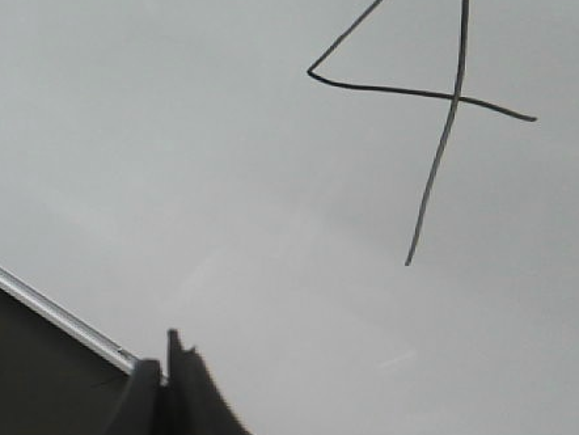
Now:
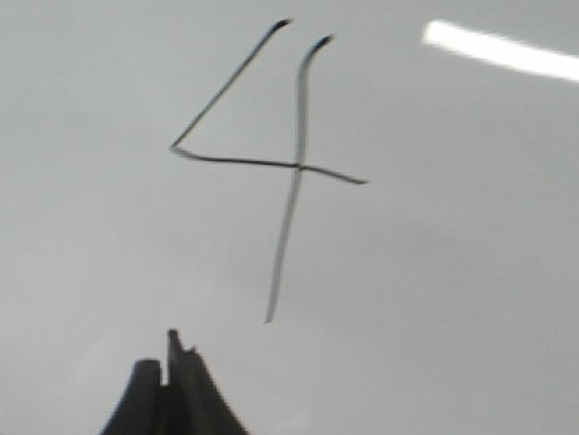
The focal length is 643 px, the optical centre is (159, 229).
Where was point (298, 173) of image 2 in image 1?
[454, 105]
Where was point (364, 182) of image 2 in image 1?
[534, 119]
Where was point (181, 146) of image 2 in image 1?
[316, 71]
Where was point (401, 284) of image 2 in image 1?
[563, 237]
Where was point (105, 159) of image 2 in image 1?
[231, 83]
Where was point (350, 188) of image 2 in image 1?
[517, 124]
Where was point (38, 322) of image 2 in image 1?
[154, 248]
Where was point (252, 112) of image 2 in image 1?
[403, 34]
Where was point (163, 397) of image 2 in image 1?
on the gripper
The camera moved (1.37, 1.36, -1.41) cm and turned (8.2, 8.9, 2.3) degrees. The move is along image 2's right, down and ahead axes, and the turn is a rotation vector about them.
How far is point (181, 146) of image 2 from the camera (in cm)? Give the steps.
Same point in image 1: (316, 71)
Lens distortion: small
Corrected for the turn = (316, 71) rotated by (-8.2, -8.9, -2.3) degrees = (206, 165)
Parallax in x = 206 - 181 = 25 px
Pixels from centre = 206 - 159 = 47 px
Depth = (focal length * move right - pixels from centre * move ahead) / parallax = (643 * 1.37 - 47 * (-1.41)) / 25 = (880.91 - (-66.27)) / 25 = 947.18 / 25 = 37.9 cm
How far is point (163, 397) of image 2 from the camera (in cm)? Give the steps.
Same point in image 1: it moves with the camera, so can't triangulate
Depth ~ 9.7 cm
